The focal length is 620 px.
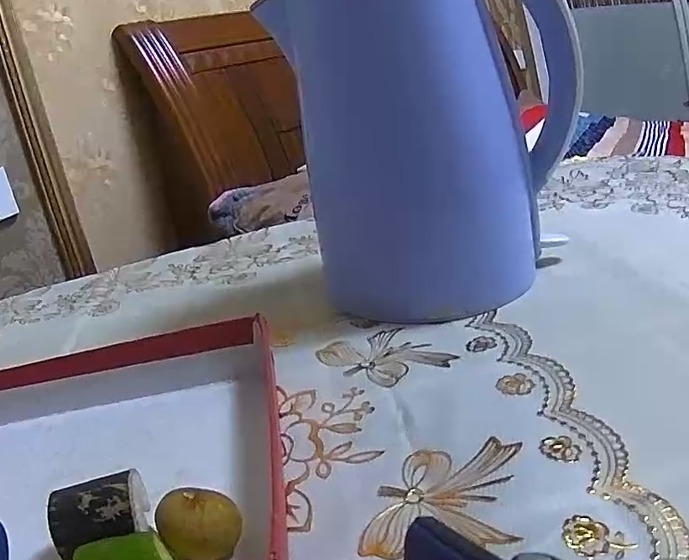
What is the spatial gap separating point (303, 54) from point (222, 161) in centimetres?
90.0

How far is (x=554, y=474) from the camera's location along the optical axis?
0.746 ft

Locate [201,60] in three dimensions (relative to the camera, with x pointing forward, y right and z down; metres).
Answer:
(1.272, -0.286, -0.481)

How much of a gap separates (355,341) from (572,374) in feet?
0.432

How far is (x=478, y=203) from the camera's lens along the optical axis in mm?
372

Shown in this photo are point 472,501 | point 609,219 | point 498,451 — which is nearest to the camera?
point 472,501

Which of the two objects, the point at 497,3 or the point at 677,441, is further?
the point at 497,3

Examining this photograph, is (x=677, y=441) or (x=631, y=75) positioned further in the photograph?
(x=631, y=75)

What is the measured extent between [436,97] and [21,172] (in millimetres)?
893

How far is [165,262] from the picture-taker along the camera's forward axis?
0.622 meters

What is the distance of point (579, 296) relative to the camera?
37.6cm

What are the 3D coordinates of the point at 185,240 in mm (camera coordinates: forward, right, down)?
(1292, -333, -87)

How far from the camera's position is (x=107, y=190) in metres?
1.173

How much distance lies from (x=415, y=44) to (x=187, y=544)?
28.9 centimetres

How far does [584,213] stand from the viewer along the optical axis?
53.1cm

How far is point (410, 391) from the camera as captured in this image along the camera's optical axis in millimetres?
305

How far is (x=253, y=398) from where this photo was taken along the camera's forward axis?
0.317m
